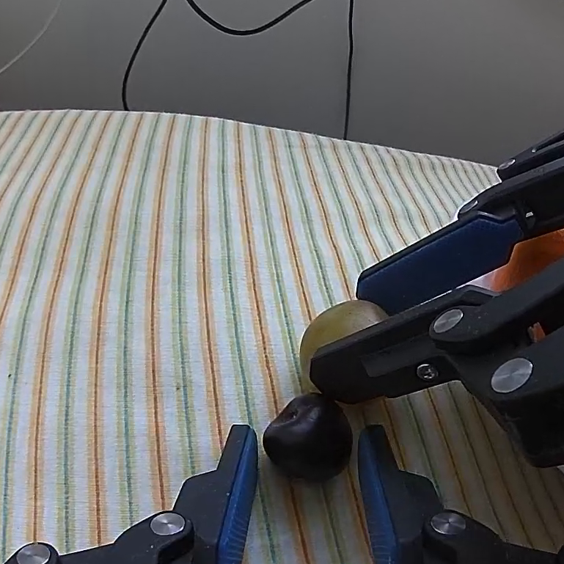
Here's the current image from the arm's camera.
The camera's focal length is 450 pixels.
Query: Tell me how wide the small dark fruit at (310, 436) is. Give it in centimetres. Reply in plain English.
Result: The small dark fruit at (310, 436) has a width of 2.4 centimeters.
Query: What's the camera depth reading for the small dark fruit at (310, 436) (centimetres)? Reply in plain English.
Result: From the viewpoint of this photo, the small dark fruit at (310, 436) is 11.5 centimeters away.
